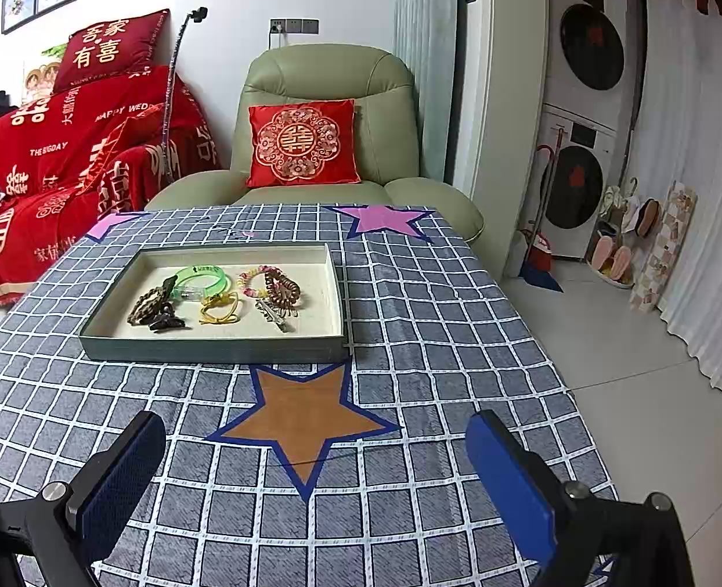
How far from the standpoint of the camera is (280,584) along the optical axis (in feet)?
0.57

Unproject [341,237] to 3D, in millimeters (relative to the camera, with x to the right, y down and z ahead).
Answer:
(-32, -96, 610)

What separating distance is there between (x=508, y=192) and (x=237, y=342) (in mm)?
1394

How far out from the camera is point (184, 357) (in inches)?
12.80

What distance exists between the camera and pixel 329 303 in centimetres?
44.2

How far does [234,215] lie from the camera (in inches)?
26.31

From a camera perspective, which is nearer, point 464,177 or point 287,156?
point 287,156

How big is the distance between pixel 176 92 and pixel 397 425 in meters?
1.83

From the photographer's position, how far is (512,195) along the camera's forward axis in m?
1.41

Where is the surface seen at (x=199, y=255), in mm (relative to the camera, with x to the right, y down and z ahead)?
(-236, -58, 487)

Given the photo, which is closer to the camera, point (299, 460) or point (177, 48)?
point (299, 460)

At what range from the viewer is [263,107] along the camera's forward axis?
1252 millimetres

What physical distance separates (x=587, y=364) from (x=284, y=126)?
1.51 meters

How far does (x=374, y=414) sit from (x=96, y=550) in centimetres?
27.4

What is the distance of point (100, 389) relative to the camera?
11.08 inches

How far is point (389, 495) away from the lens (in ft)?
0.79

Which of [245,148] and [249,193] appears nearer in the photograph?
[249,193]

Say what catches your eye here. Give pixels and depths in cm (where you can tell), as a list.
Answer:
- pale green armchair (324, 73): 129.6 cm
- translucent green plastic bangle (202, 277)
- red embroidered cushion (303, 142): 120.0 cm
- brown wooden bead bracelet (281, 290)
- yellow cord hair tie (220, 309)
- silver metal hair clip (275, 319): 39.5 cm
